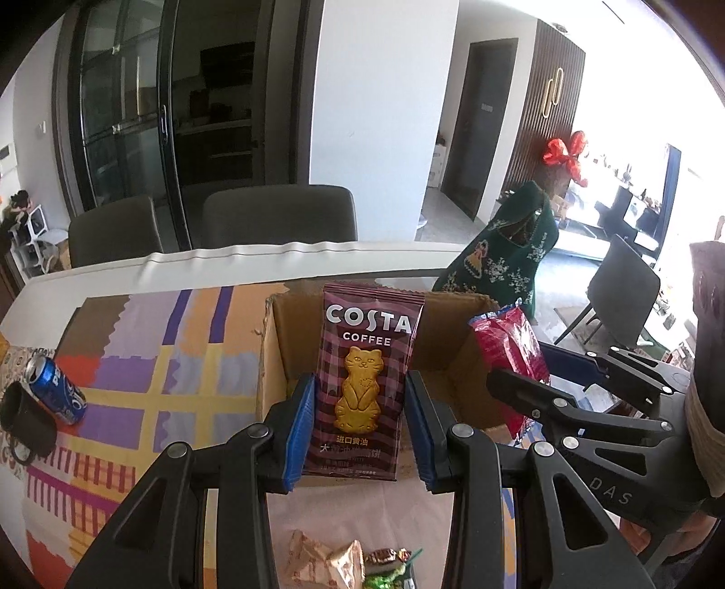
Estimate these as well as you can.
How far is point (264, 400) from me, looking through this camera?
17.8 cm
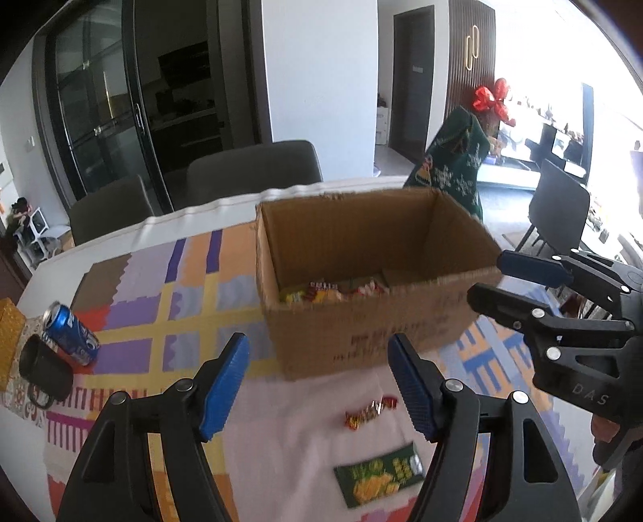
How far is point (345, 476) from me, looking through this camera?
18.5 cm
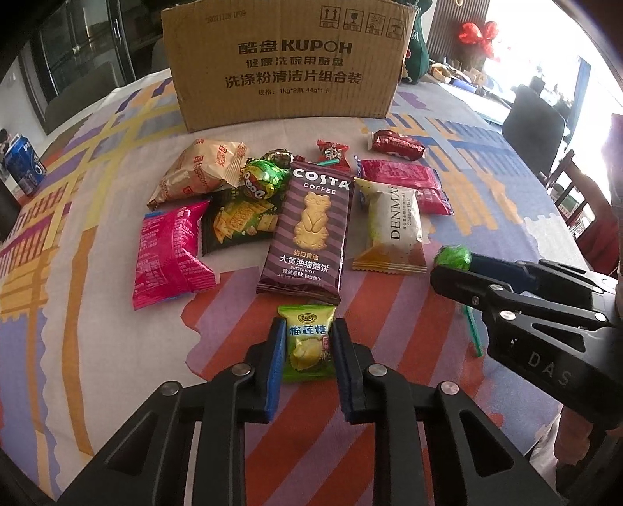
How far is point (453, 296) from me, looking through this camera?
11.7 cm
